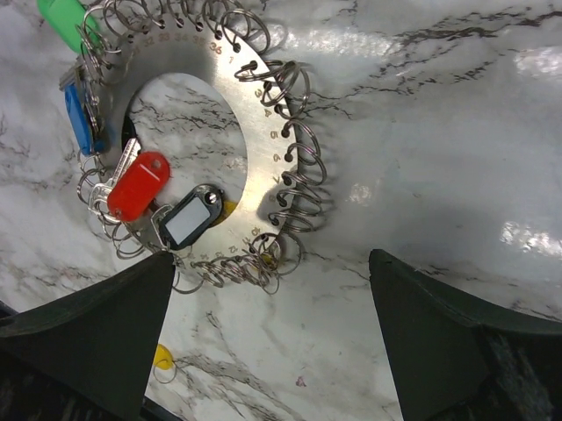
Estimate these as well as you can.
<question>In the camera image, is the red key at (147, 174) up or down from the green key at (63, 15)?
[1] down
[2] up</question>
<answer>[1] down</answer>
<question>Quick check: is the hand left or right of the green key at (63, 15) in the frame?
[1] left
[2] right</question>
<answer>[2] right</answer>
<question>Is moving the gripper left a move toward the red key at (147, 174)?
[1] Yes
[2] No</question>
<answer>[1] Yes</answer>
